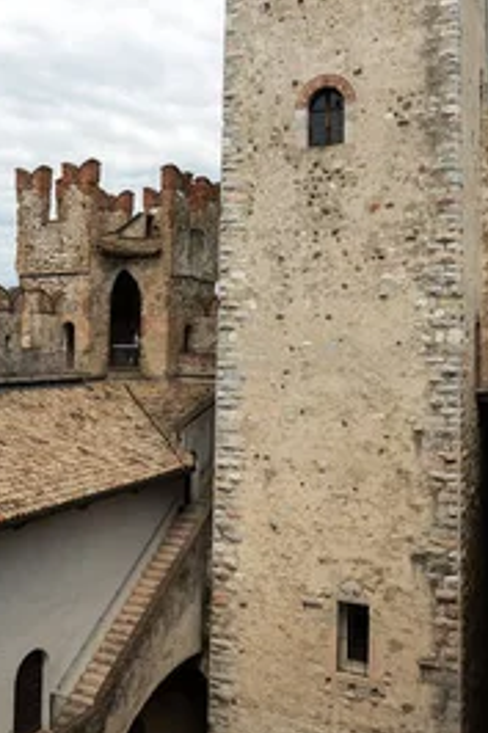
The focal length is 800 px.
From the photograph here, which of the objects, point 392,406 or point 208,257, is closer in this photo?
point 392,406

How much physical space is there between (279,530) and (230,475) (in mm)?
1231

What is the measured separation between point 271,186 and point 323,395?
11.8ft

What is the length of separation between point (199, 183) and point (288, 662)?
1037 centimetres

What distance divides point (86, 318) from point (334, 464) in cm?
725

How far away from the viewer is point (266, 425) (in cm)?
1345

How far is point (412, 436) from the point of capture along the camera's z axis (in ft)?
40.6

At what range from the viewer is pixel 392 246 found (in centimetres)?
1240

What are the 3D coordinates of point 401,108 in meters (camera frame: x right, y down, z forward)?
(2.48, -4.09, 12.28)

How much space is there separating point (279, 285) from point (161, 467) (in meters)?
3.79

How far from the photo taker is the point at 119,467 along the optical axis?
43.9 ft

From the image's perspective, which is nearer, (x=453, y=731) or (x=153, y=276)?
(x=453, y=731)

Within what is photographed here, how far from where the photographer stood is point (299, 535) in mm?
13199

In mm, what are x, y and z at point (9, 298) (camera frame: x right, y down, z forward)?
(-4797, -1435, 16353)

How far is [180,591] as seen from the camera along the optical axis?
47.2ft

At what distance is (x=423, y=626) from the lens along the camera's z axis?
12404 mm

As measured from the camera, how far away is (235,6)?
44.3 feet

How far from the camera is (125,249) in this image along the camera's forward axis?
1736cm

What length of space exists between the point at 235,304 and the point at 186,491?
3946 mm

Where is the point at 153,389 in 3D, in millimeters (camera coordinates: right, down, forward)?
(-1941, 439, 17219)

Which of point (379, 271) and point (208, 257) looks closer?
point (379, 271)
